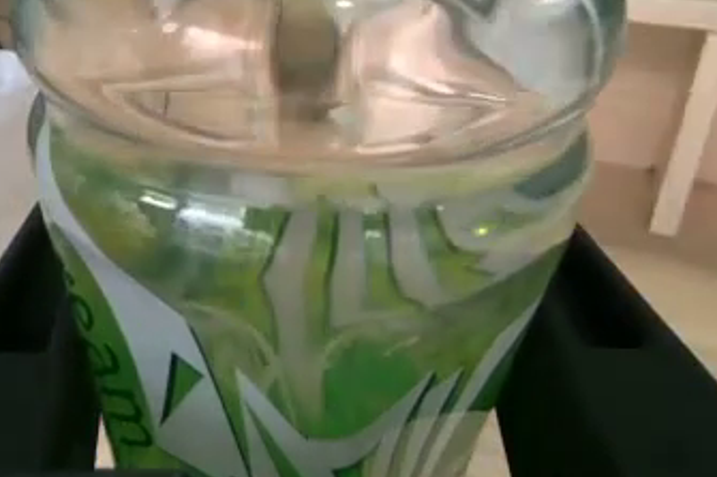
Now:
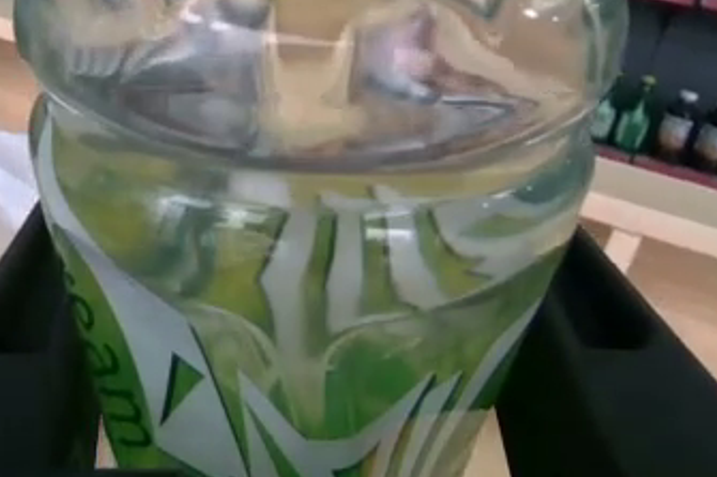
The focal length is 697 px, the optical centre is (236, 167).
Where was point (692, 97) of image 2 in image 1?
out of view
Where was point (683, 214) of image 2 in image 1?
out of view
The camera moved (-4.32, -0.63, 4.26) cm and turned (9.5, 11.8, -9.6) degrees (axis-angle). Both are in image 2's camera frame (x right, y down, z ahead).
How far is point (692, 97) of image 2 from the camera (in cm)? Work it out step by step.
Same point in image 1: out of view, so can't triangulate
Depth ≈ 169.8 cm
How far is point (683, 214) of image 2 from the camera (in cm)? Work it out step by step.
Same point in image 1: out of view, so can't triangulate
Depth ≈ 44.7 cm
